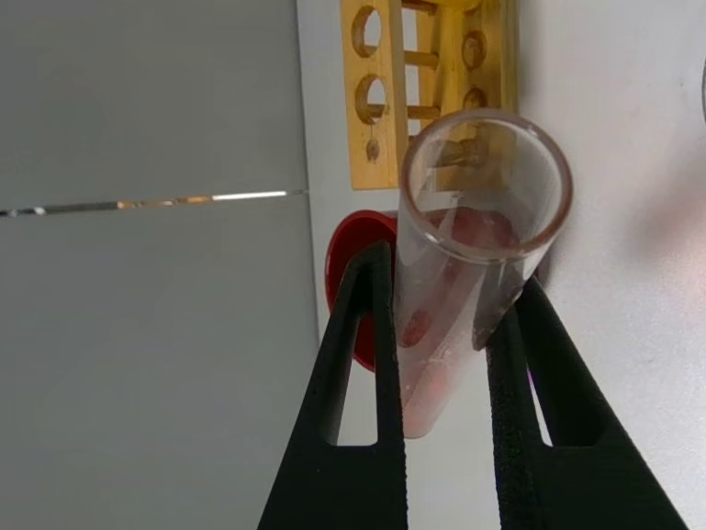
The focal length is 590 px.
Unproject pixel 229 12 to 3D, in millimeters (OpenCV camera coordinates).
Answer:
(-91, -187, 451)

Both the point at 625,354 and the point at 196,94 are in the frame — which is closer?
the point at 625,354

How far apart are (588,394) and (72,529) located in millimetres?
451

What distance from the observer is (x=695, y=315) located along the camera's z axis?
0.254 meters

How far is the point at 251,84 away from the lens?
1.529 ft

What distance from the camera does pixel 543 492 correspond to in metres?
0.072

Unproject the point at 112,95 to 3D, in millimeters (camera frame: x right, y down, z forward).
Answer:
(-163, -115, 416)

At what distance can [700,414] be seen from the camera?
257 mm

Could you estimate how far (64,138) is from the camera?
405mm

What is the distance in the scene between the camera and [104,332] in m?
0.428

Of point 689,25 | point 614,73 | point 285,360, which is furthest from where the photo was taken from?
point 285,360

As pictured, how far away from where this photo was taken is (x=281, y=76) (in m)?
0.478

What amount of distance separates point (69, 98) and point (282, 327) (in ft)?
0.752

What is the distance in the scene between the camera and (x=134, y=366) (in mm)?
441

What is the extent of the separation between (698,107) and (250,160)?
12.67 inches

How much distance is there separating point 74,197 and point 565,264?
1.052 feet

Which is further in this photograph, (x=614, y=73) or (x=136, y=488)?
(x=136, y=488)

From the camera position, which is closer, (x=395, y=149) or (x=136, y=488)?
(x=395, y=149)

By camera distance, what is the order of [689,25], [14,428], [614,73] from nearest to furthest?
[689,25]
[614,73]
[14,428]

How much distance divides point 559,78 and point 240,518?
423mm

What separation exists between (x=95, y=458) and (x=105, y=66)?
27.6 cm

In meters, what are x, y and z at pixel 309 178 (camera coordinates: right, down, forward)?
(-0.035, -0.071, 0.496)

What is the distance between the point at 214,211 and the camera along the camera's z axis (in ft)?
1.509
